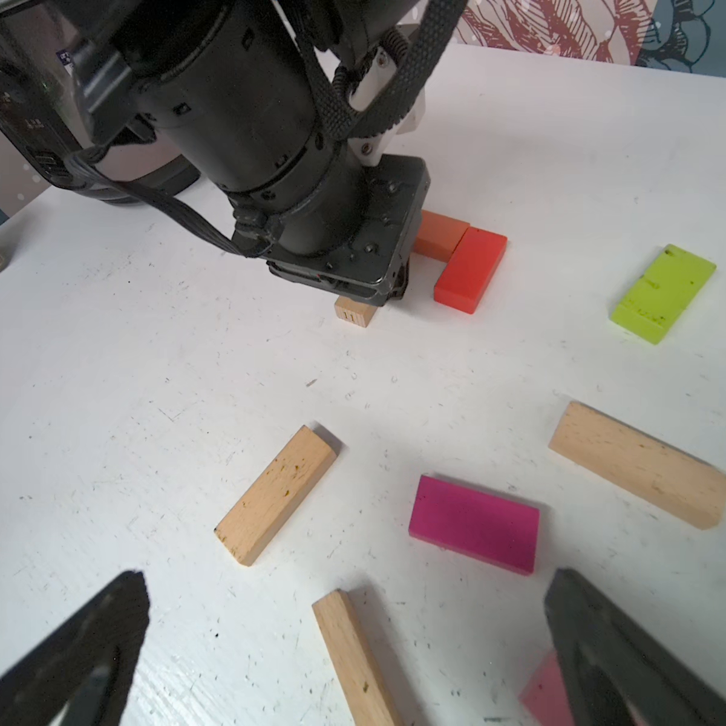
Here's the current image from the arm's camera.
how much sideways and how much vertical for the gripper to target the loose wooden block located at x=354, y=654
0.2 cm right and 10.0 cm down
How far away along the pointing direction is the loose wooden block located at x=354, y=654 from the gripper fingertips?
4.3 cm
How long is a straight line from the fingertips to the magenta block located at x=475, y=522?
13.1 cm
